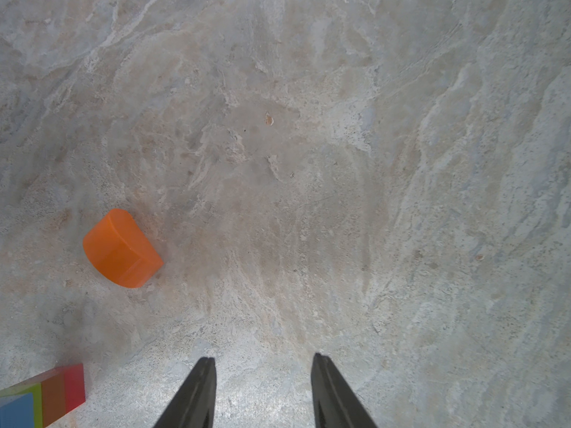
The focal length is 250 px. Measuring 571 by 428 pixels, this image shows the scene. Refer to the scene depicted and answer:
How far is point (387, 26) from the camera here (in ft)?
0.798

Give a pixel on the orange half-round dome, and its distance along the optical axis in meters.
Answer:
[121, 249], 0.187 meters

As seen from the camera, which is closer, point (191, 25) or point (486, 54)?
point (486, 54)

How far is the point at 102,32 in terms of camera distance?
264mm

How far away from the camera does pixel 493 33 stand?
23.6 centimetres

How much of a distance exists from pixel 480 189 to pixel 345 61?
15.2cm

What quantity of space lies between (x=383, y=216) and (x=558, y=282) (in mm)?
129

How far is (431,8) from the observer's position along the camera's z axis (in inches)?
9.58

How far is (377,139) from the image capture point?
0.746 ft

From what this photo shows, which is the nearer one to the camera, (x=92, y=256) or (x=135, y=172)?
(x=92, y=256)

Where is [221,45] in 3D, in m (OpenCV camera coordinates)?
(-0.066, -0.156, 0.251)

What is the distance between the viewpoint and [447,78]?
0.232 meters

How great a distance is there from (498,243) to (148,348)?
0.301m

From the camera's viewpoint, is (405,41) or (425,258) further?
(405,41)

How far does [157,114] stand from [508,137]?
31.0 centimetres

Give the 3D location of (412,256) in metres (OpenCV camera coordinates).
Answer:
(0.100, 0.033, 0.211)

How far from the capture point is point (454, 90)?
230 mm

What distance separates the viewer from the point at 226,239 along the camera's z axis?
221 millimetres
